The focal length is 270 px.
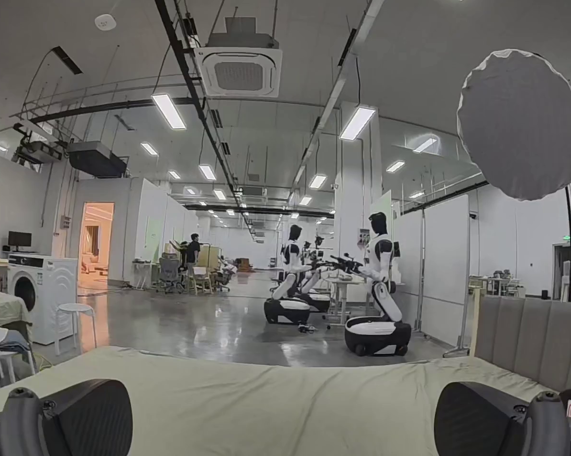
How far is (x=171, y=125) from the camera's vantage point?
15.583 feet

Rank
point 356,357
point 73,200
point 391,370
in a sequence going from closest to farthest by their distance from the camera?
point 391,370
point 356,357
point 73,200

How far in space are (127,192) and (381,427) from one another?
8063mm

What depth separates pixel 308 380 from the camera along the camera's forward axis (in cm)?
97.4

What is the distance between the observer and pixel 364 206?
6.59 metres

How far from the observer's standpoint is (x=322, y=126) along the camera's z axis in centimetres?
638.1

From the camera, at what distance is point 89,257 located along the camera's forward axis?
274.28 inches

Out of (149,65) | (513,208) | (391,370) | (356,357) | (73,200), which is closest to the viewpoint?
(391,370)

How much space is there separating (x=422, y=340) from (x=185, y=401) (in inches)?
132.05

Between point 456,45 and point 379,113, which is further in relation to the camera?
point 379,113

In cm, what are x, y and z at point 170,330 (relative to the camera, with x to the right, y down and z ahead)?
(-155.4, 135.4, 324.5)

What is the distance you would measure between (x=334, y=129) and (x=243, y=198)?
3.89 m

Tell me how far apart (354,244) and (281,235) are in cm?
296.5

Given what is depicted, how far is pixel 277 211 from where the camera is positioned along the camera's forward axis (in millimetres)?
8877

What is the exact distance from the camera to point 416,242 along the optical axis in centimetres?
370.8

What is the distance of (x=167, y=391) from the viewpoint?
2.475 ft

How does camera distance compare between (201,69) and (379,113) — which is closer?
(201,69)

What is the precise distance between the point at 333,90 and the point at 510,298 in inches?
191.58

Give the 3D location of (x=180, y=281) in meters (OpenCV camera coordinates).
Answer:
(-2.875, 1.423, 6.929)

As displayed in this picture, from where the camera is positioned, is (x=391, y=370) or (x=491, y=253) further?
(x=491, y=253)

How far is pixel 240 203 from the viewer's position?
888.5 cm

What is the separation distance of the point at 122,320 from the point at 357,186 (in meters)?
5.88

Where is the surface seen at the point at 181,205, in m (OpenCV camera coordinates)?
(-3.635, -0.834, 9.124)
